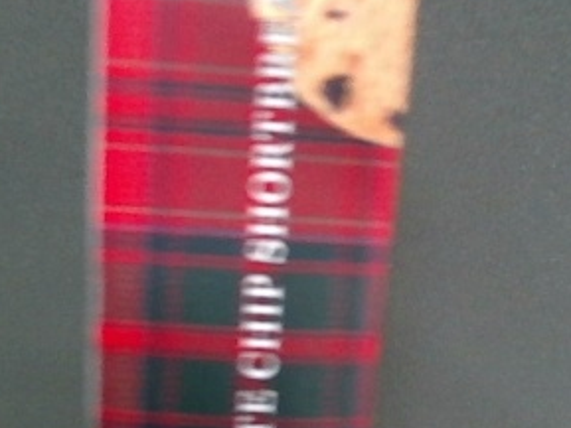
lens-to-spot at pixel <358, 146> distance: 0.108 m
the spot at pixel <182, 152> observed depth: 0.106 m
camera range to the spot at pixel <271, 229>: 0.107 m
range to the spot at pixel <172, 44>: 0.104 m
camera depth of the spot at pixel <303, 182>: 0.107 m
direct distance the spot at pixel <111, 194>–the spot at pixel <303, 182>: 0.027 m
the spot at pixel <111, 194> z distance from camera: 0.107 m
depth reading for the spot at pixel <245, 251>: 0.107 m
